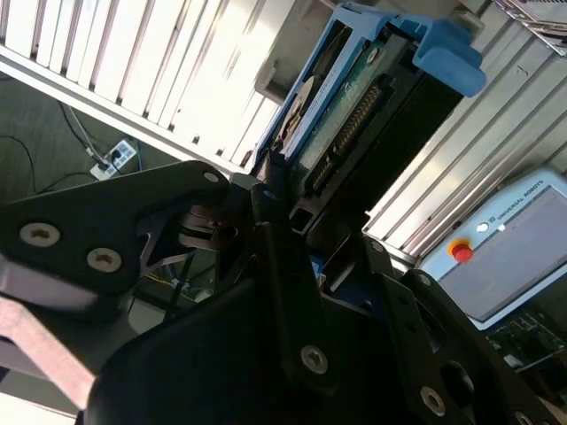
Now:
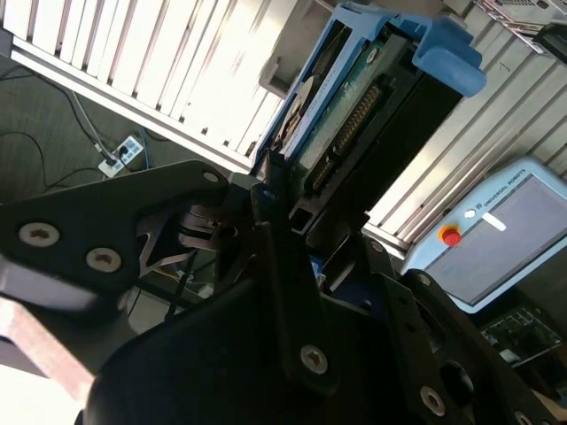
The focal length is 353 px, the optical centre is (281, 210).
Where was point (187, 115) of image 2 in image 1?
[177, 123]
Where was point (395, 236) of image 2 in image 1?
[401, 250]
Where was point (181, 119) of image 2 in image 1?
[170, 128]
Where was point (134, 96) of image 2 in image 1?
[118, 103]
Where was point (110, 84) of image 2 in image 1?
[92, 90]
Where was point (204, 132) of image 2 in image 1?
[195, 141]
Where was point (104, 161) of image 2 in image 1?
[96, 165]
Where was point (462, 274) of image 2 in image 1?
[473, 289]
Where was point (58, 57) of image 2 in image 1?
[34, 60]
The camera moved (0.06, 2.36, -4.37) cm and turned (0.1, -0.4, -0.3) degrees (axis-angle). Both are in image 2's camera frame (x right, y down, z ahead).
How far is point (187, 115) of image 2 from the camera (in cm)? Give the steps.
In image 1: (177, 123)
Lens distortion: small
With the camera's turn undone = (177, 123) rotated by (-0.1, 0.4, 0.3) degrees = (180, 123)
Disparity in y = 123 - 115 = 8 px, too small to triangulate
Depth by eye ≈ 56.5 cm
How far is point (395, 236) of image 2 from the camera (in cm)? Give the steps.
In image 1: (401, 250)
Lens distortion: small
With the camera's turn undone = (401, 250) rotated by (-0.1, 0.4, 0.3) degrees = (404, 251)
Disparity in y = 251 - 236 = 15 px
Pixels from centre = 251 - 210 = 41 px
Depth = (focal length × move down - pixels from centre × move ahead) / disparity = (353 × 2.36 - 41 × (-4.37)) / 15 = (833.08 - (-179.17)) / 15 = 1012.25 / 15 = 67.5 cm
